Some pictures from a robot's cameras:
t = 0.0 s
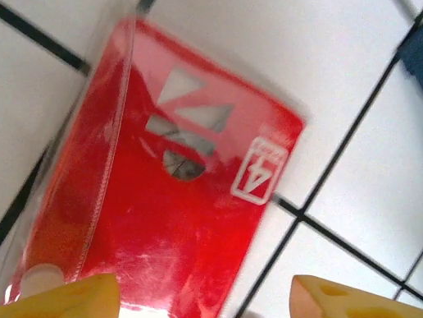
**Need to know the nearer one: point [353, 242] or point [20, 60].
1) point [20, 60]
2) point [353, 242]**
1)

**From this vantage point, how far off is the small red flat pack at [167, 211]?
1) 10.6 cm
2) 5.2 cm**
1)

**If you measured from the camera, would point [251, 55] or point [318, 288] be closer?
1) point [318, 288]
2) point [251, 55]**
1)

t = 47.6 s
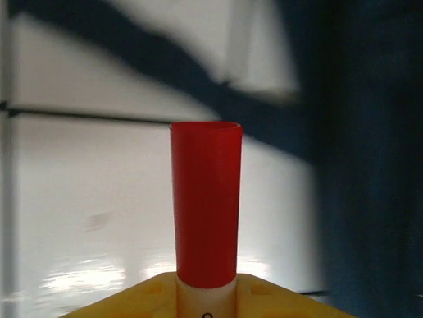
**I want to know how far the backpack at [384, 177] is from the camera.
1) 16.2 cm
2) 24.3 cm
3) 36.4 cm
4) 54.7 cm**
1)

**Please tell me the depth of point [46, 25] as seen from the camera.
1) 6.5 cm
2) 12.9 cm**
2)

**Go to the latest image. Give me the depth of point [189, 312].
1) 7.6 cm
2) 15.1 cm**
1)

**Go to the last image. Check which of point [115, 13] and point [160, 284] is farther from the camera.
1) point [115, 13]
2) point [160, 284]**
1)

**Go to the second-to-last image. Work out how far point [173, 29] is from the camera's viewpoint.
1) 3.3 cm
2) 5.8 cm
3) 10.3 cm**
3)

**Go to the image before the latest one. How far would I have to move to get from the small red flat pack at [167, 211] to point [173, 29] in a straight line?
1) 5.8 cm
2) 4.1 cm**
1)

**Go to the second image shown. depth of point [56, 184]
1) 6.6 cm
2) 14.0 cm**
2)

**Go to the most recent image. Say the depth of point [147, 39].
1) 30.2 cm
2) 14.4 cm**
2)

